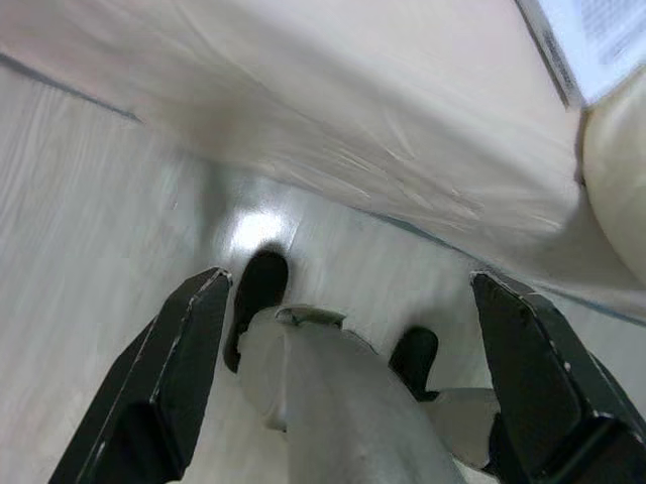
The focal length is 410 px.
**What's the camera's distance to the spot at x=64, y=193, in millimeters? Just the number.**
570

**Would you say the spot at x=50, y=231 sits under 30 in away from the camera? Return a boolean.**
True

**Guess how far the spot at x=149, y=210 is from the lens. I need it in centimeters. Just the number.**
59.3

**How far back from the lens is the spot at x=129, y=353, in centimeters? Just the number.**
7.5

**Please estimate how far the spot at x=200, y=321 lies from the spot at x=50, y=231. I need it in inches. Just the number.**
23.9

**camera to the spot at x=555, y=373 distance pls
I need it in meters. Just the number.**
0.074

